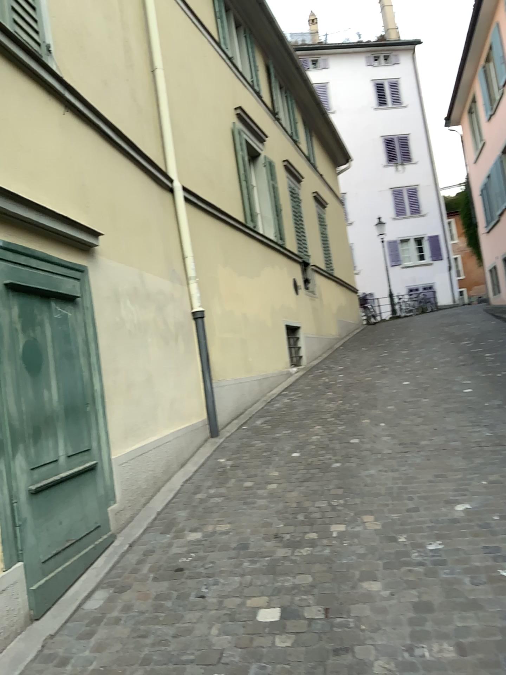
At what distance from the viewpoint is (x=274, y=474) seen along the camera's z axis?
4629 millimetres

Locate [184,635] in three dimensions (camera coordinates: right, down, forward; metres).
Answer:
(-0.32, 1.36, 2.56)

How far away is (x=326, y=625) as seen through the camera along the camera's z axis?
2.49m

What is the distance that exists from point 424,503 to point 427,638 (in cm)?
141

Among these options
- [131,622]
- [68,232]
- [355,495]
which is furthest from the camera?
[355,495]

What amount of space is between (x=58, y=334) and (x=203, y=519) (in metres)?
1.58

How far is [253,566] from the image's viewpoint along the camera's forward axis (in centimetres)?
309

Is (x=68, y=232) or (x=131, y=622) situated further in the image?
(x=68, y=232)

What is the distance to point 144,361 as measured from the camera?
4.75m

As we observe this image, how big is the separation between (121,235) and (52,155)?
41.5 inches

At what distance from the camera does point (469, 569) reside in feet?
9.12

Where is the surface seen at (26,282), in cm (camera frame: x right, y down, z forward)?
(-128, -30, 317)

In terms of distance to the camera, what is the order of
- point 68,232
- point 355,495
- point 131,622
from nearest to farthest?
point 131,622
point 68,232
point 355,495

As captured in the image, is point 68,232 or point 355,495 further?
point 355,495

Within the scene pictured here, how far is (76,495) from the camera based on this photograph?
335 centimetres

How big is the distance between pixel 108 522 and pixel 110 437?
1.85 feet

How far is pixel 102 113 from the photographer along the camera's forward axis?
4809 millimetres

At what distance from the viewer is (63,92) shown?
3963mm

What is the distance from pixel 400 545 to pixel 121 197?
3.45 meters

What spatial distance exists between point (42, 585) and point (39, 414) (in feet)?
2.88

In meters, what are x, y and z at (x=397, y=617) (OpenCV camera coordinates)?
(0.63, 1.23, 2.47)

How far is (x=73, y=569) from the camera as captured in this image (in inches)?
125

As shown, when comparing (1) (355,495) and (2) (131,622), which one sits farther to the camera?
(1) (355,495)
